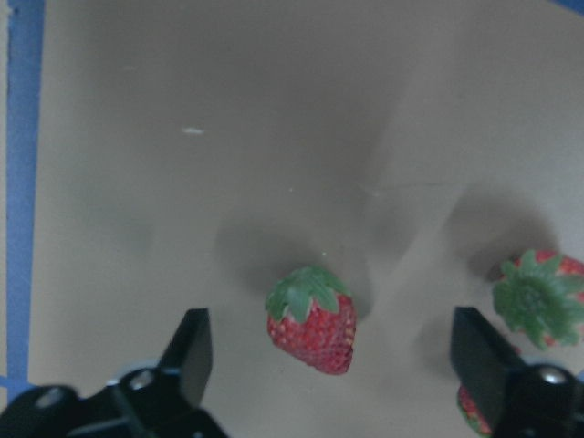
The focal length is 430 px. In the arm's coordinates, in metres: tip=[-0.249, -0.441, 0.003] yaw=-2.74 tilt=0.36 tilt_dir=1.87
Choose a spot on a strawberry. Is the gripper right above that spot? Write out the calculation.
Strawberry: at (308, 305)
Spot straight below the gripper: (329, 320)
Gap right in the picture ≈ -0.007 m
Gap up in the picture ≈ 0.019 m
Picture right, in the arm's axes = (cos(yaw), sin(yaw)) = (cos(-2.74), sin(-2.74)) = (-0.920, -0.391)
Picture up, in the arm's axes = (-sin(yaw), cos(yaw)) = (0.391, -0.920)
Move = gap right × picture right + gap up × picture up = -0.007 × (-0.920, -0.391) + 0.019 × (0.391, -0.920) = (0.014, -0.015) m
Goal = tip + move = (-0.249, -0.441) + (0.014, -0.015) = (-0.235, -0.456) m
Length of the move = √(0.014² + (-0.015)²) = 0.021 m
Lined up (within 0.02 m)? 0.021 ≥ 0.02, so no
